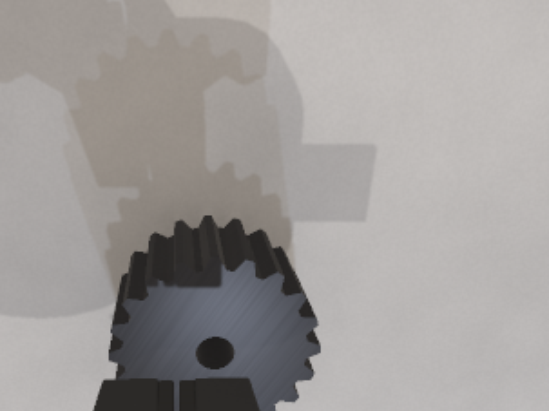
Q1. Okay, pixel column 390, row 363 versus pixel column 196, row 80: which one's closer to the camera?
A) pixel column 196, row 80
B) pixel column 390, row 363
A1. A) pixel column 196, row 80

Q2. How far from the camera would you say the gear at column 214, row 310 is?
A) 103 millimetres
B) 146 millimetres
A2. A) 103 millimetres

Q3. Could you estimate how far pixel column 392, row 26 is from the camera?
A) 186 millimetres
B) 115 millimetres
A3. B) 115 millimetres

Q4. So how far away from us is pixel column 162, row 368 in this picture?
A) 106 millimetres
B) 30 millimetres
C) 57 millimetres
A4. A) 106 millimetres

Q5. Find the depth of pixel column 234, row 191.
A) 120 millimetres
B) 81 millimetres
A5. A) 120 millimetres

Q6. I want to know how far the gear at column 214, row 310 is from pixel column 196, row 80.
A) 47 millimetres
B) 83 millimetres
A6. A) 47 millimetres

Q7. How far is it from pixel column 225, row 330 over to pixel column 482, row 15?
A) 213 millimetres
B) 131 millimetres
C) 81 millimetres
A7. C) 81 millimetres

